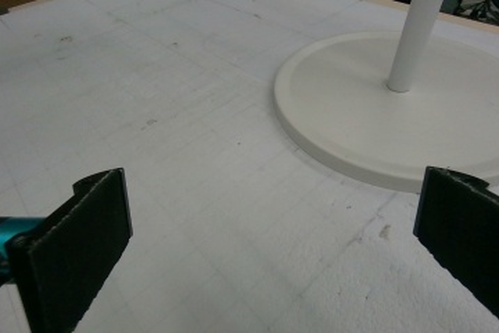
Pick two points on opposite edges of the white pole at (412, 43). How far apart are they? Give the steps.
Physical size ≈ 1.8 cm
Edge pixels: (401, 39), (425, 48)
Size in pixels = √((425 − 401)² + (48 − 39)²) = 26 px
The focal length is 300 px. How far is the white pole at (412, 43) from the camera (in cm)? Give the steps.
Distance = focal length × physical size ÷ size in pixels = 300 × 1.8 ÷ 26 = 20.8 cm
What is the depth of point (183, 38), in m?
0.37
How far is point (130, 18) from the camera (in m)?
0.42
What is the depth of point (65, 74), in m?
0.33
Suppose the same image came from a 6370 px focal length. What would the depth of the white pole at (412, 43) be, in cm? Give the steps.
Distance = focal length × physical size ÷ size in pixels = 6370 × 1.8 ÷ 26 = 441.0 cm
